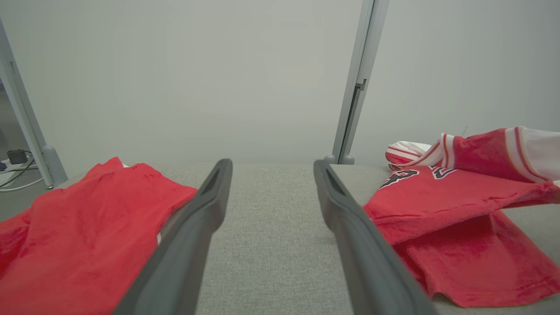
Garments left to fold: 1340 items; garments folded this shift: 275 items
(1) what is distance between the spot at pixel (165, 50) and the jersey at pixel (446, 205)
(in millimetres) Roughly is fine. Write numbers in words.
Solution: Six hundred ninety millimetres
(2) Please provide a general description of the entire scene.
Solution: Two gripper fingers extend over a grey surface, with a plain red cloth on the left and a red garment with white striped portions on the right. Behind the surface stand pale panels with metal posts.
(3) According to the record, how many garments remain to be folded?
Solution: 1340 items
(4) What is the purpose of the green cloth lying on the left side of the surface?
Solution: The cloth on the left is red, not green.
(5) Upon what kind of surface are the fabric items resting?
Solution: They are resting on a flat grey surface with a finely textured appearance.
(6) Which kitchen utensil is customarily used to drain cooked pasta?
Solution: A colander
